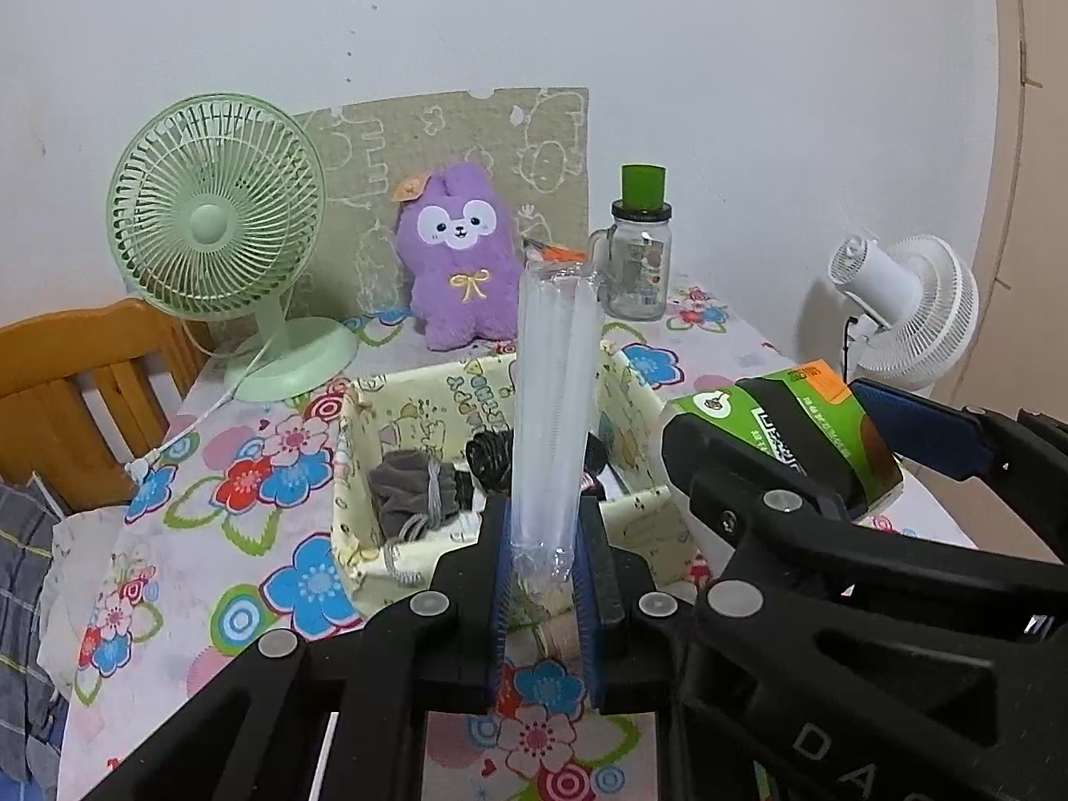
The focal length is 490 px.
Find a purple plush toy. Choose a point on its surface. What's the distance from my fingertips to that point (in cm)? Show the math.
Where the fingertips would meet: pixel (534, 510), depth ≈ 13.1 cm
Purple plush toy: pixel (456, 231), depth ≈ 53.4 cm
Ahead = object depth - fingertip depth = 53.4 - 13.1 = 40.3 cm
Right of the fingertips ≈ -8.9 cm
Down from the fingertips ≈ -20.4 cm
Total distance = √(ahead² + right² + down²) = √(40.3² + (-8.9)² + (-20.4)²) = 46.0 cm
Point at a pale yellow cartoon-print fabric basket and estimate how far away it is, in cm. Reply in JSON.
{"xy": [430, 408], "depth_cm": 34.4}
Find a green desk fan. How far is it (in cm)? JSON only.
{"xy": [216, 195], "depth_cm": 32.9}
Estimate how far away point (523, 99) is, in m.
0.557
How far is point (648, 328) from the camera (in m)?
0.590
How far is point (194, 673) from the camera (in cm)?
22.3
